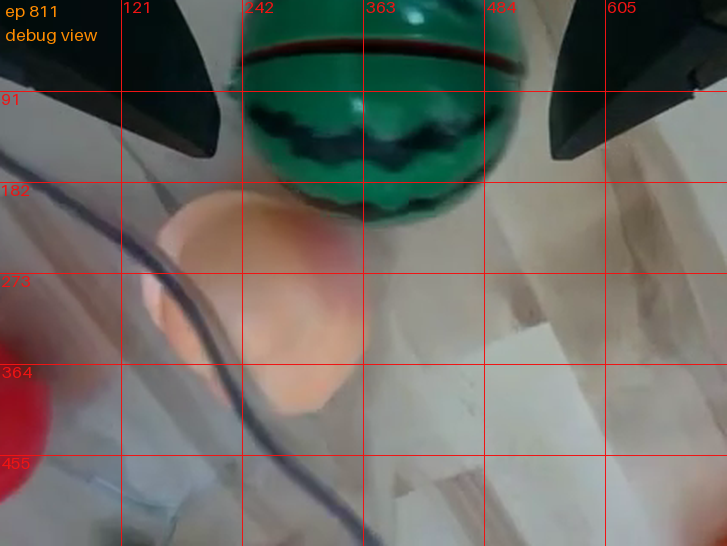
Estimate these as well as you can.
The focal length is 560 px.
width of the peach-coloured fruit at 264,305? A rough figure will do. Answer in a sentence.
The true width of the peach-coloured fruit at 264,305 is 4 cm.

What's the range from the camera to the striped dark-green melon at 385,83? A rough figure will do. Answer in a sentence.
Looking through the camera, the striped dark-green melon at 385,83 is about 10 cm away.

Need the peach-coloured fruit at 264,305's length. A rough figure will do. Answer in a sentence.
At full length, the peach-coloured fruit at 264,305 measures close to 6 cm.

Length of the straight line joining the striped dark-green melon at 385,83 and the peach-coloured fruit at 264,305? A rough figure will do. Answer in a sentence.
The distance from the striped dark-green melon at 385,83 to the peach-coloured fruit at 264,305 is 6 cm.

